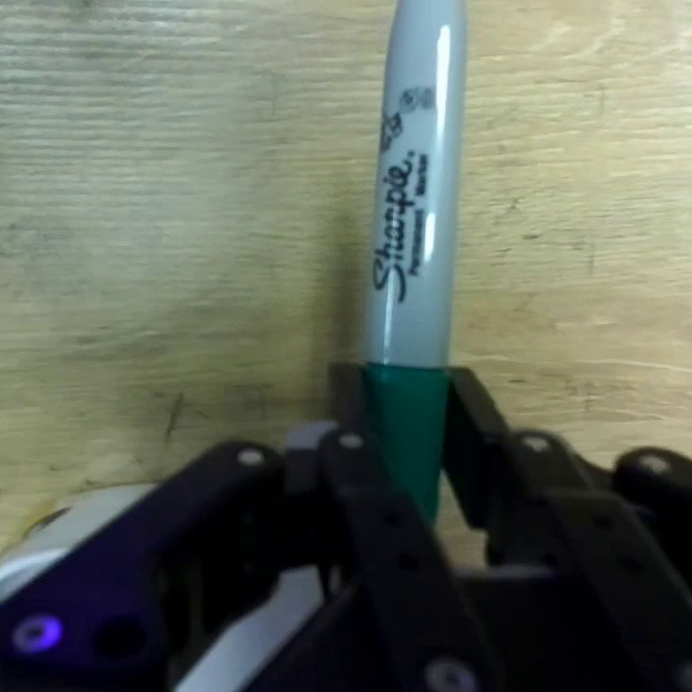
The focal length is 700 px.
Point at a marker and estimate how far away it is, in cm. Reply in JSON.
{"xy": [414, 224], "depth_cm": 16.0}
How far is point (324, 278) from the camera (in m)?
0.284
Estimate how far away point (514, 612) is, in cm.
9.0
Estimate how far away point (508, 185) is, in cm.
28.6
